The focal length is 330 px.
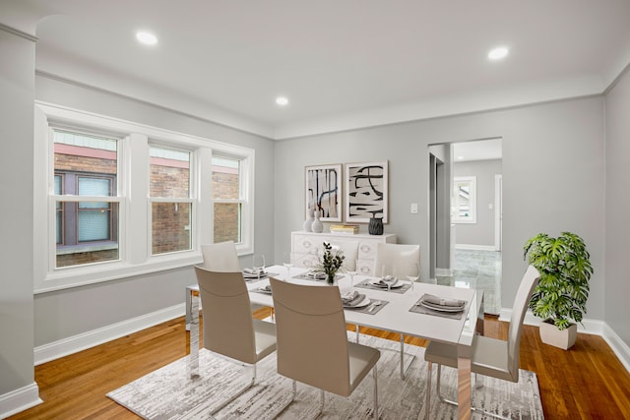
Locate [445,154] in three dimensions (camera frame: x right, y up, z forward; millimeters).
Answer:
(2215, 936, 5543)

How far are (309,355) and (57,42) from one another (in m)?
3.02

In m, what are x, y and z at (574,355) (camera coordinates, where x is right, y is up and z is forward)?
(2.28, -1.28, 2.86)

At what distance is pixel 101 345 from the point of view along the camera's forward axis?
307 centimetres

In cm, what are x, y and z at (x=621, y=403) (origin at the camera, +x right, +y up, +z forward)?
(203, -128, 216)

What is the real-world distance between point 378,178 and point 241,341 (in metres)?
3.06

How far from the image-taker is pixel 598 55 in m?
2.80

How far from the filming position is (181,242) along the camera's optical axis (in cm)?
405

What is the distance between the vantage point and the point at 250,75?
3.24 m

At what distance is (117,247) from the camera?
3.40 meters

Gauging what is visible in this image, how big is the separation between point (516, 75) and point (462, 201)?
6.75m

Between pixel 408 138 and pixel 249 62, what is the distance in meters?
2.26

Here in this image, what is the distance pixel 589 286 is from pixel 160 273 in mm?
4548

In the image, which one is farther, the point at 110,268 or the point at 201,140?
the point at 201,140

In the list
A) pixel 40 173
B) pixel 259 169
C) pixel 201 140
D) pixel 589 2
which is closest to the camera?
pixel 589 2

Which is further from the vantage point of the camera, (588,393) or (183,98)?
(183,98)

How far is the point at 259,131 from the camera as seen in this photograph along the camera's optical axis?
4996mm

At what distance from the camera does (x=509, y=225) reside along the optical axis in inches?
145

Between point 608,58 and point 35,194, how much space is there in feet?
16.4

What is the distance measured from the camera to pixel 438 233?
537cm

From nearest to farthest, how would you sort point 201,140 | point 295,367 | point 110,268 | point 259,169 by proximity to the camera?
point 295,367 → point 110,268 → point 201,140 → point 259,169

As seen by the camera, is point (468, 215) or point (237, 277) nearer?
point (237, 277)

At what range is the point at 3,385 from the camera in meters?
2.04
